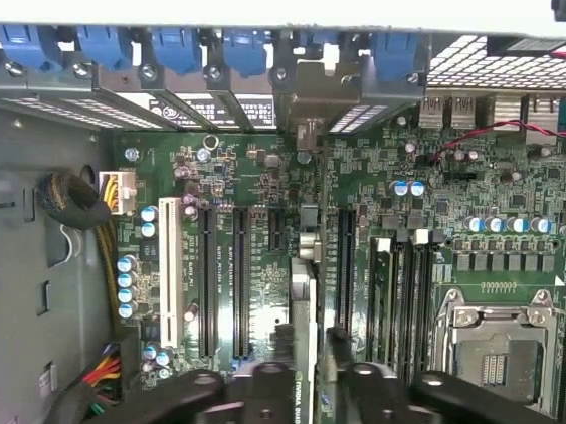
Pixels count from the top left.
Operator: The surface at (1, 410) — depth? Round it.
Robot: 6 in
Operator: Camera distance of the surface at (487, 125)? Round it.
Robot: 8 in
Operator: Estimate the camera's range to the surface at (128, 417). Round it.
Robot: 3 in
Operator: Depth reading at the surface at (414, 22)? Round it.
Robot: 3 in
